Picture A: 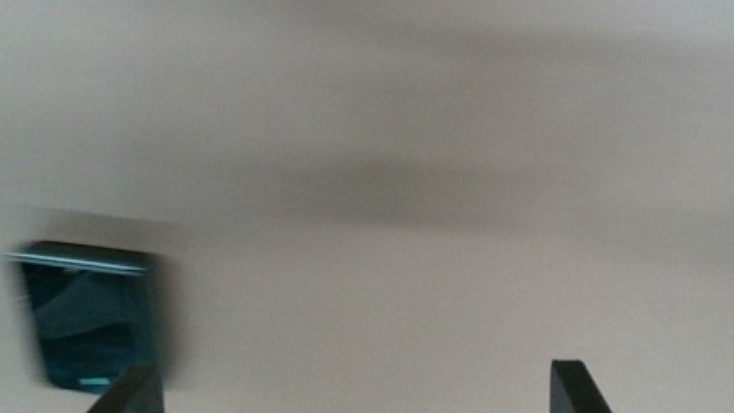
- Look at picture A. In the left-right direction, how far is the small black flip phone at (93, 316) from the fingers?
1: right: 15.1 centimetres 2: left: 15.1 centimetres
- 2
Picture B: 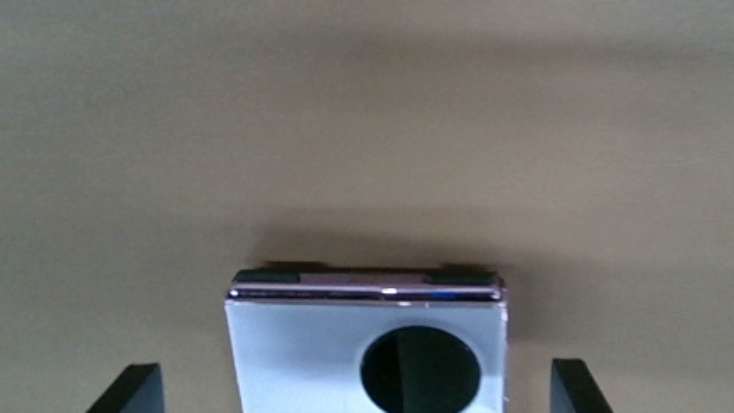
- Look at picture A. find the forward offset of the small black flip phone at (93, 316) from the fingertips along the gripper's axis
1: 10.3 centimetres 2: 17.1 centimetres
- 2
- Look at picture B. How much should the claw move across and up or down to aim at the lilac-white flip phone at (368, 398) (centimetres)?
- right: 0.1 centimetres, down: 1.2 centimetres
